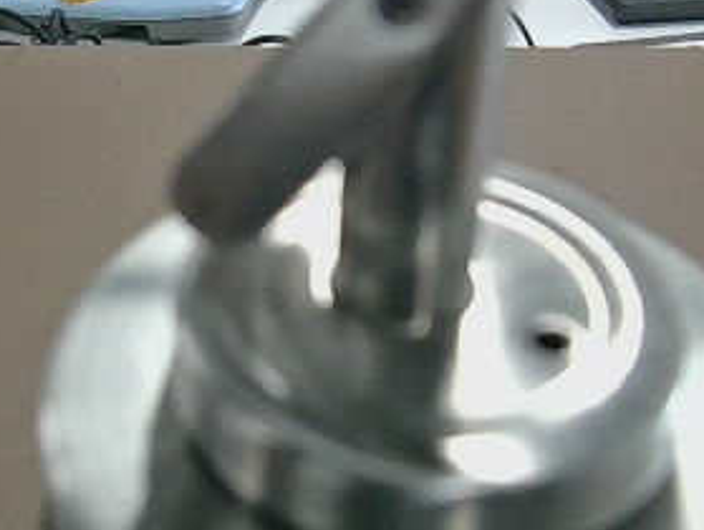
Q: What margin of depth does pixel (x=56, y=61) have over pixel (x=647, y=288)? [centimetres] Round it.
A: 46 cm
Q: In this picture, how far from the camera is pixel (x=97, y=87)? [centimetres] Round it.
A: 58 cm
Q: Give me the range from the camera to pixel (x=268, y=112). [centimetres] Round it.
A: 12 cm
Q: Find the depth of pixel (x=526, y=74). [centimetres] Round it.
A: 61 cm
